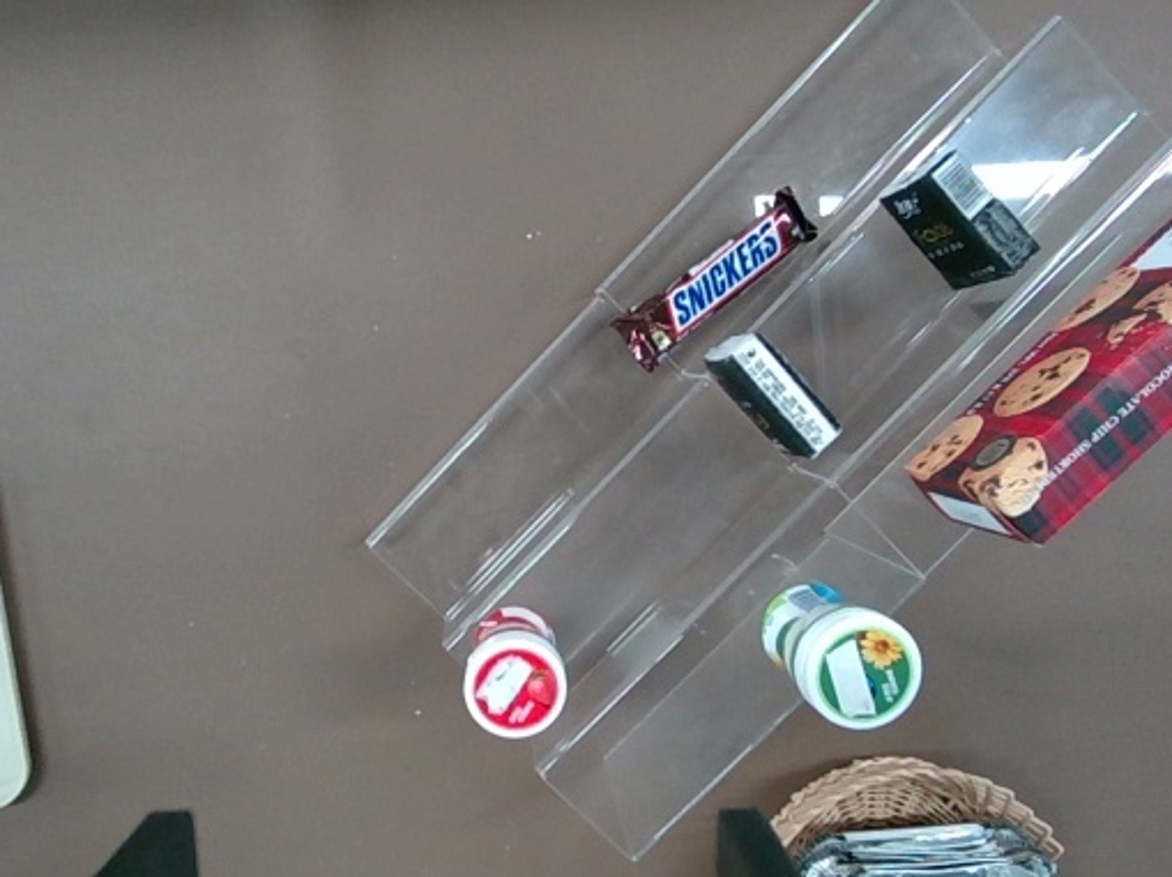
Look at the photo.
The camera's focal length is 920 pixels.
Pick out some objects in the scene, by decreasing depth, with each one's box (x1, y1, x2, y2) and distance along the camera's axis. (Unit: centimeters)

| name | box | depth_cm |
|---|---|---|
| chocolate bar | [615, 189, 817, 371] | 51.8 |
| small black box | [882, 152, 1038, 288] | 45.6 |

